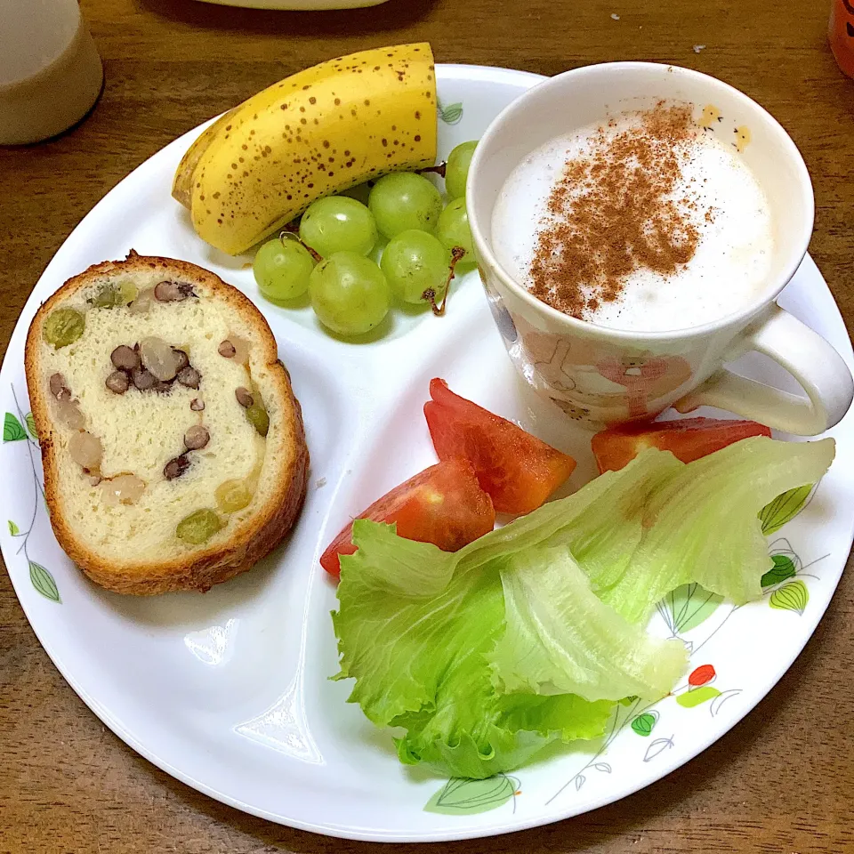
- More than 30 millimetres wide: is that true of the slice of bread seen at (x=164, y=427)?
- yes
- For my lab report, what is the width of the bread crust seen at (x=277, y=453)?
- 77 millimetres
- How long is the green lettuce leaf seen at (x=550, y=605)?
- 144 millimetres
